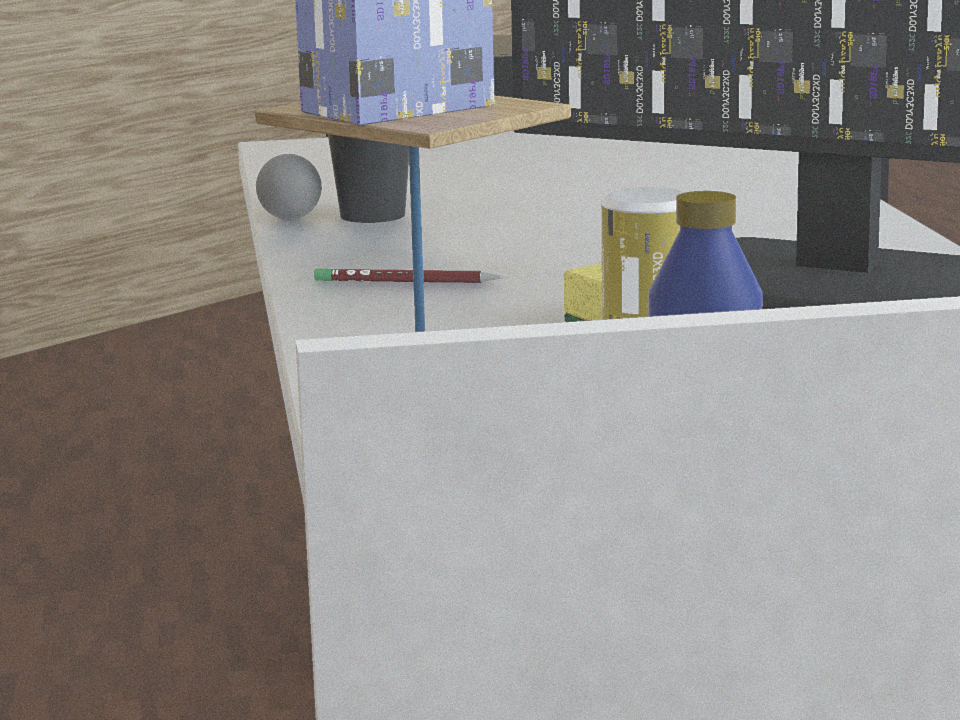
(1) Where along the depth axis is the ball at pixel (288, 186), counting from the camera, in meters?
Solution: 1.68 metres or so.
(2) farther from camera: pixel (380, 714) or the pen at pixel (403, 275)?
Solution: Probably the pen at pixel (403, 275).
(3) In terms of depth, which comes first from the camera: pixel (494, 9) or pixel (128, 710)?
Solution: I'd say pixel (128, 710).
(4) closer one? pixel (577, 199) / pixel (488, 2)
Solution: That's pixel (488, 2).
